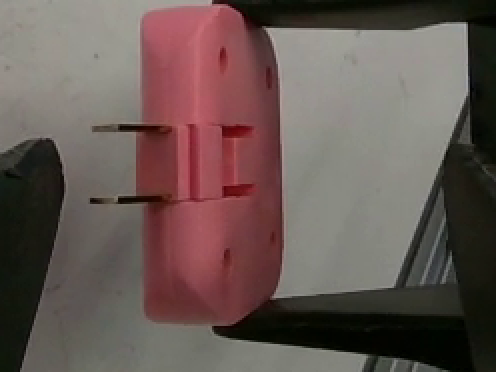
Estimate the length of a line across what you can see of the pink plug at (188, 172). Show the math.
Physical size ~ 6.1 cm
Edge pixels: (184, 9), (192, 323)
Size in pixels = sqrt((192 - 184)**2 + (323 - 9)**2) = 314 px
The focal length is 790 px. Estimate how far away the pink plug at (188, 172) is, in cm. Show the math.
Depth = focal length * physical size / size in pixels = 790 * 6.1 / 314 = 15.3 cm
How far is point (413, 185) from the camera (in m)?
0.429
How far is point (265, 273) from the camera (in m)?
0.177
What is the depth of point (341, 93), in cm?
38.4
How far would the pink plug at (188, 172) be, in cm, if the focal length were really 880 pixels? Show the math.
Depth = focal length * physical size / size in pixels = 880 * 6.1 / 314 = 17.1 cm
